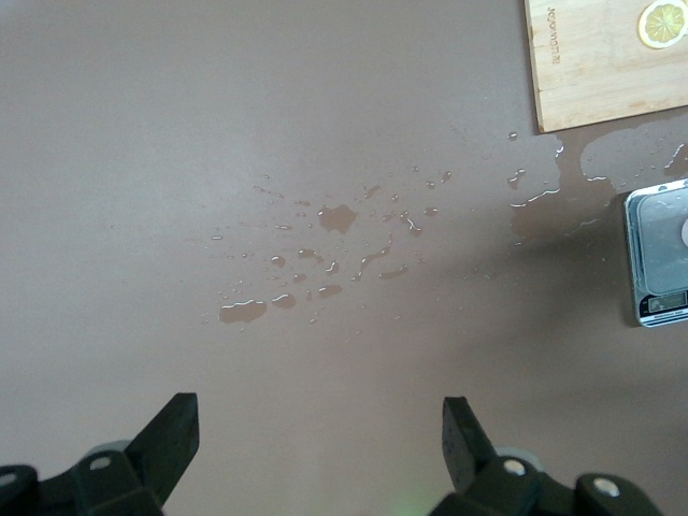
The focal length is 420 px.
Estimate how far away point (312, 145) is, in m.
0.58
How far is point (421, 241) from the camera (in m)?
0.61
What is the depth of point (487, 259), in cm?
61.0
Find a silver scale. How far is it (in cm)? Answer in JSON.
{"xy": [656, 210], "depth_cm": 55.7}
